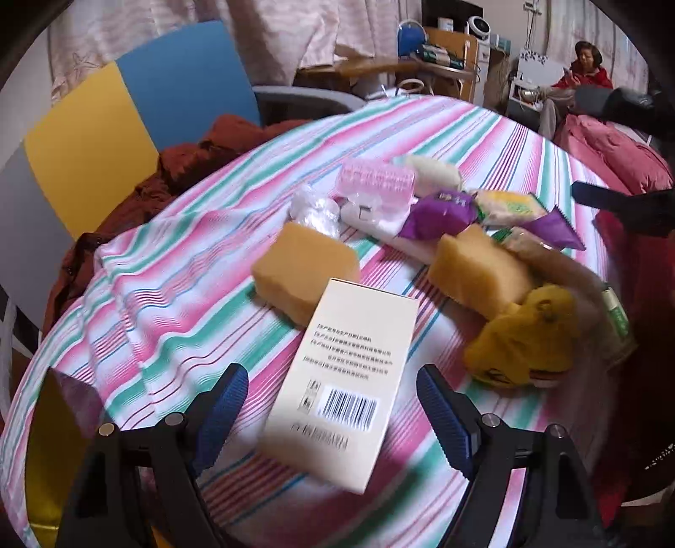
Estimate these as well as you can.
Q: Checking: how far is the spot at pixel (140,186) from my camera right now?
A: Maybe 51.3 cm.
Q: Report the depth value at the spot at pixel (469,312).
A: Looks like 17.1 cm.
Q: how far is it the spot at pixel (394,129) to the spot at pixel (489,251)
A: It's about 29.0 cm.
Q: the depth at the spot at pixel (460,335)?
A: I'd say 16.3 cm.
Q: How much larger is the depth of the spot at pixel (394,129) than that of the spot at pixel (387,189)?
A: Roughly 14.0 cm.
